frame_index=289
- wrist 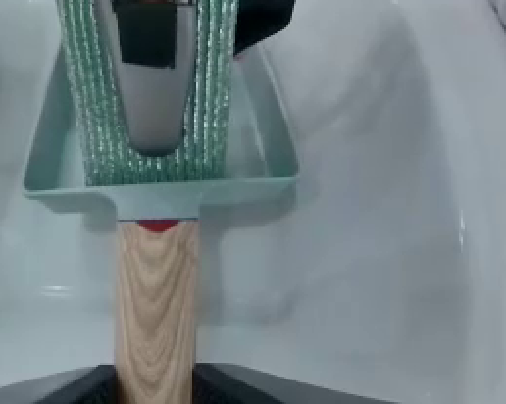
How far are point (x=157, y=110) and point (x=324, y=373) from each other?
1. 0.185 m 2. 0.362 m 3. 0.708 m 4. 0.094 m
1. 0.185 m
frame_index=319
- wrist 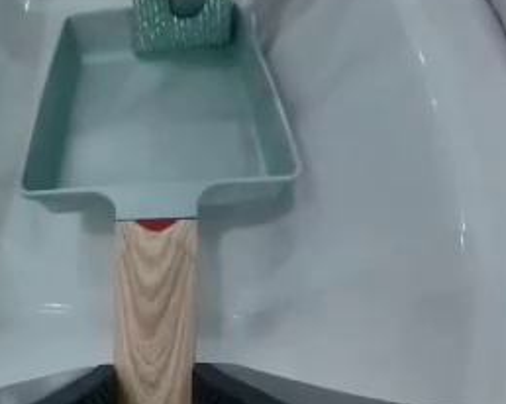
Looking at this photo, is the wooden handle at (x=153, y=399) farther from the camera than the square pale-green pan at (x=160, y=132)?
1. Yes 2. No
2. No
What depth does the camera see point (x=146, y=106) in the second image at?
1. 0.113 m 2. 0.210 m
2. 0.210 m
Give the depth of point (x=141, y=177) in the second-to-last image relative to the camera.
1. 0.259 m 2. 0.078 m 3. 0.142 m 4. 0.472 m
3. 0.142 m
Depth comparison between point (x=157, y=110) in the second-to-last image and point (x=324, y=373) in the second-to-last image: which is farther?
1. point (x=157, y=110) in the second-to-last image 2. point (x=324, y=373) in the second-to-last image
2. point (x=324, y=373) in the second-to-last image
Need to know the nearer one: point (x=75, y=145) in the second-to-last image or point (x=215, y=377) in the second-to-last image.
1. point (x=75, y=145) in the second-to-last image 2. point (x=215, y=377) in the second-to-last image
2. point (x=215, y=377) in the second-to-last image
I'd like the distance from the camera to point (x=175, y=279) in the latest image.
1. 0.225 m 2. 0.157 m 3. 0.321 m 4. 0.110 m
4. 0.110 m
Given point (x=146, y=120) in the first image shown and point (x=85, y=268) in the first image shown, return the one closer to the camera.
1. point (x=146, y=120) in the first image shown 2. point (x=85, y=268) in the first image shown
1. point (x=146, y=120) in the first image shown
